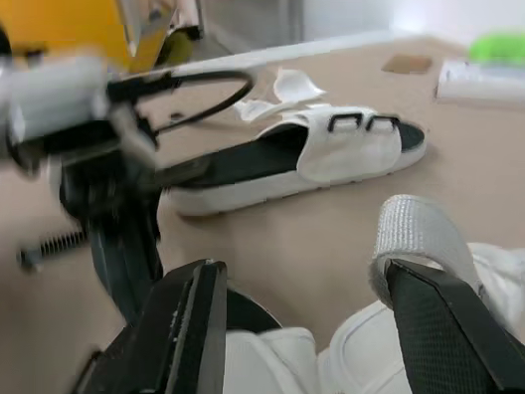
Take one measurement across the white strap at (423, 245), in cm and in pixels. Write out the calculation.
Physical size: about 2.5 cm
Opposite edges: (374, 254), (462, 239)
Size in the image = sqrt((462 - 374)^2 + (254 - 239)^2) = 89 px
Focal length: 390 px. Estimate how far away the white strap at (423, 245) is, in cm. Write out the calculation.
Distance from the camera = focal length * physical size / size in the image = 390 * 2.5 / 89 = 11.0 cm
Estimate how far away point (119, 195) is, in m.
0.203
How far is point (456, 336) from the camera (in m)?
0.066
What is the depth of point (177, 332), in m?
0.064
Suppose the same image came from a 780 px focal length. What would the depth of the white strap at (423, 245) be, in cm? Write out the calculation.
Distance from the camera = focal length * physical size / size in the image = 780 * 2.5 / 89 = 21.9 cm
